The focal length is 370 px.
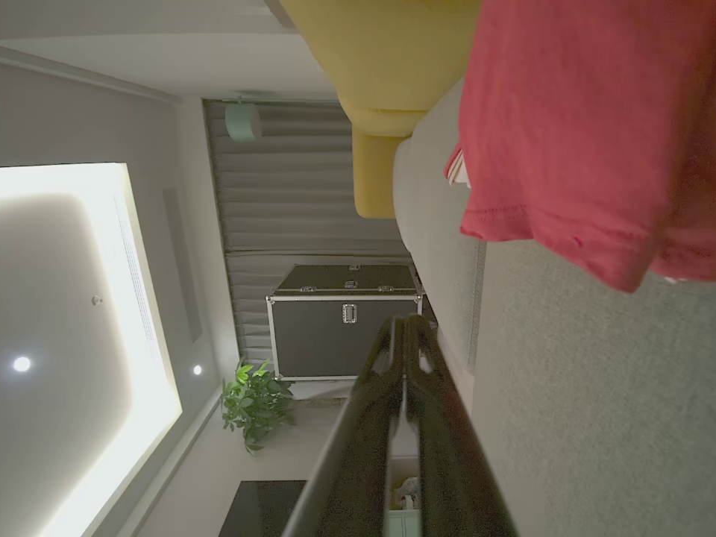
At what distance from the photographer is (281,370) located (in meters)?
2.951

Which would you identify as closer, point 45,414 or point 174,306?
point 45,414

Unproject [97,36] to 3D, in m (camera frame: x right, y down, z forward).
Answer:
(-1.104, -0.984, 1.717)

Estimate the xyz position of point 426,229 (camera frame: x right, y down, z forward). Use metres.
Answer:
(0.162, -0.092, 0.860)

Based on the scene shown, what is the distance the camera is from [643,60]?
98 millimetres

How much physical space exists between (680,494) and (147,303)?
359.3 cm

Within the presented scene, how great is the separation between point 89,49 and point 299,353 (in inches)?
83.96

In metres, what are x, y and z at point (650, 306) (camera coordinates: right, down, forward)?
(0.121, 0.015, 0.138)

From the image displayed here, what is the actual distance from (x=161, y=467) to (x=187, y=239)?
2050 mm

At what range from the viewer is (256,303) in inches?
159.92

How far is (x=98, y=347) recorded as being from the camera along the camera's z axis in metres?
2.834

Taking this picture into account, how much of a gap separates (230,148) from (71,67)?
145.7 cm

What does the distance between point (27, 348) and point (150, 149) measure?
1.750 m

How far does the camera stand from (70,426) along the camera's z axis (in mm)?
2543

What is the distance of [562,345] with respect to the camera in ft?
0.662

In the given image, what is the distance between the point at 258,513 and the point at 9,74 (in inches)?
117.90

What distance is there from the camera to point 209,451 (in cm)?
330.0

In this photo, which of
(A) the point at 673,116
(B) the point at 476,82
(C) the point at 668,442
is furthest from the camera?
(B) the point at 476,82

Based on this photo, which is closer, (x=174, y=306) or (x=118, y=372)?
(x=118, y=372)

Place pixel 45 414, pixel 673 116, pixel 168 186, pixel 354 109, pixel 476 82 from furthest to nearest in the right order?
pixel 168 186
pixel 45 414
pixel 354 109
pixel 476 82
pixel 673 116

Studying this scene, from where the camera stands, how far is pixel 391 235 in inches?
147.06

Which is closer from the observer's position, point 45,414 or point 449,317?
point 449,317

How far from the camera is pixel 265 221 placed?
382.8cm
